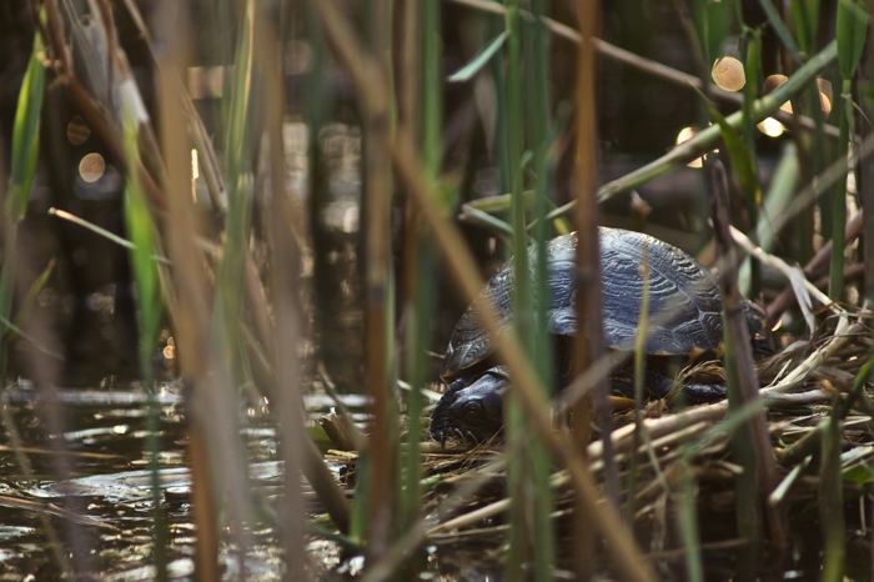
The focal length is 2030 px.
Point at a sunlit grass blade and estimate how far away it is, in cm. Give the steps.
Position in the image: (26, 134)
Edge pixels: (16, 221), (39, 36)
Apparent size = sqrt((39 - 16)**2 + (221 - 36)**2) = 186 px
Real size ~ 9.2 cm
Depth = focal length * real size / apparent size = 2030 * 9.2 / 186 = 100.4 cm
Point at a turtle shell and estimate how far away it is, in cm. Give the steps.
Position in the image: (621, 300)
Edge pixels: (458, 320), (718, 287)
Apparent size = sqrt((718 - 458)**2 + (320 - 287)**2) = 262 px
Real size ~ 16.3 cm
Depth = focal length * real size / apparent size = 2030 * 16.3 / 262 = 126.3 cm
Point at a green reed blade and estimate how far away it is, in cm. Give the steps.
Position in the image: (146, 329)
Edge pixels: (131, 115), (161, 580)
Apparent size = sqrt((161 - 131)**2 + (580 - 115)**2) = 466 px
Real size ~ 19.3 cm
Depth = focal length * real size / apparent size = 2030 * 19.3 / 466 = 84.1 cm
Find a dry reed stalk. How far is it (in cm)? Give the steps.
Position in the image: (742, 360)
Edge pixels: (708, 157), (779, 547)
Apparent size = sqrt((779 - 708)**2 + (547 - 157)**2) = 396 px
Real size ~ 18.0 cm
Depth = focal length * real size / apparent size = 2030 * 18.0 / 396 = 92.3 cm
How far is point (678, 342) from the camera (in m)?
1.236
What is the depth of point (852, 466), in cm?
100.6
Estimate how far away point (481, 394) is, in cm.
113.4
